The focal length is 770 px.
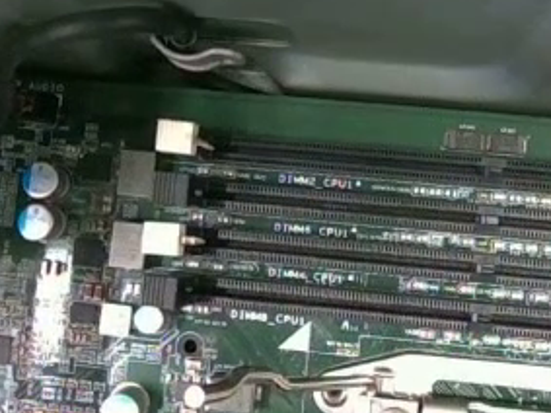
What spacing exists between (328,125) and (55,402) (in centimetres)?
8.4

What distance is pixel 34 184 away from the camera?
0.537 feet

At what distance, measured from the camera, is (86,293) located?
0.554 feet

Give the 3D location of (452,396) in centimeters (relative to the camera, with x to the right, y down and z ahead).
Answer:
(3.7, 4.0, 16.1)

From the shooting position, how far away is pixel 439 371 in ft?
0.529

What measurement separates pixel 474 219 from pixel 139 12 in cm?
8.0

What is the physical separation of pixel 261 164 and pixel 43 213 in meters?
0.047

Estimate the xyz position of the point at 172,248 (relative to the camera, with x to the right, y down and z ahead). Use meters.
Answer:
(-0.020, 0.008, 0.151)

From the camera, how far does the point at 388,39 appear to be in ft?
0.434

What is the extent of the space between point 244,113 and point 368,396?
6.5 centimetres

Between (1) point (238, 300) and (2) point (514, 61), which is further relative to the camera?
(1) point (238, 300)

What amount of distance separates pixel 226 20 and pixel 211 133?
0.126 ft

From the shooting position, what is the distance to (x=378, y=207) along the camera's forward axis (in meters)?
0.163

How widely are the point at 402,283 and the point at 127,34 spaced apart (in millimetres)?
76

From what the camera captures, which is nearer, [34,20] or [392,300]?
[34,20]

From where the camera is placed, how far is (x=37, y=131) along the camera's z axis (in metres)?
0.171

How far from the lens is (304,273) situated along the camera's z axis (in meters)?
0.164

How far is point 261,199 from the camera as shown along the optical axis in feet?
0.539

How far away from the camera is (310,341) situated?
0.541 feet

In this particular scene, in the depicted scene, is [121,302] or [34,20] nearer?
[34,20]

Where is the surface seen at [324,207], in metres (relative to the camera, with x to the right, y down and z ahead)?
(0.010, 0.000, 0.164)
